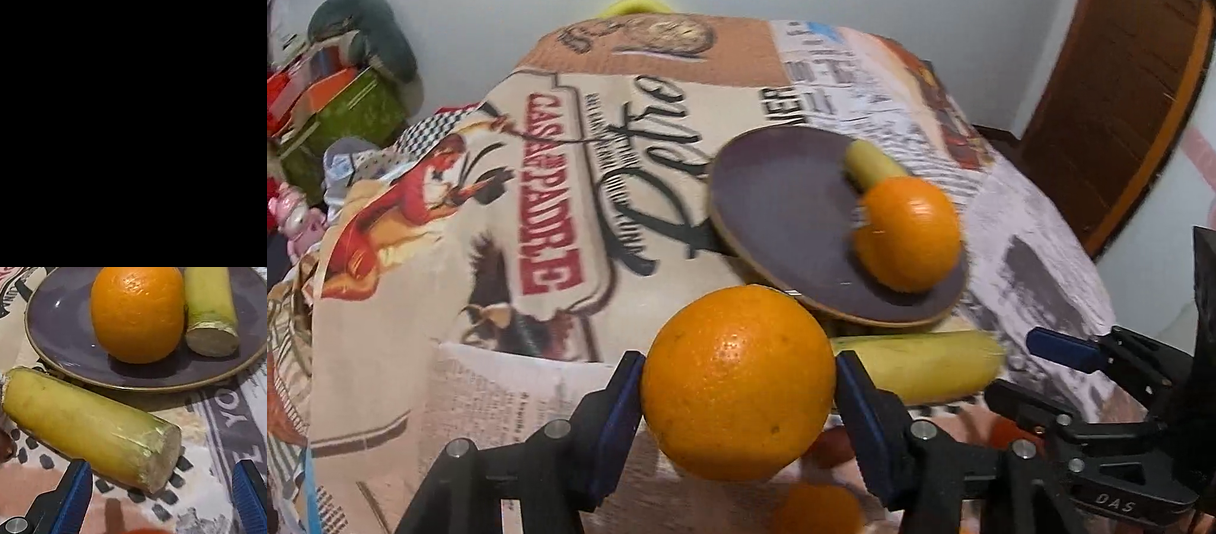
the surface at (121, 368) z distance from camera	19.2 cm
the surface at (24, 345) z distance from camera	23.4 cm
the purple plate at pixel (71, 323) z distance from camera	22.7 cm
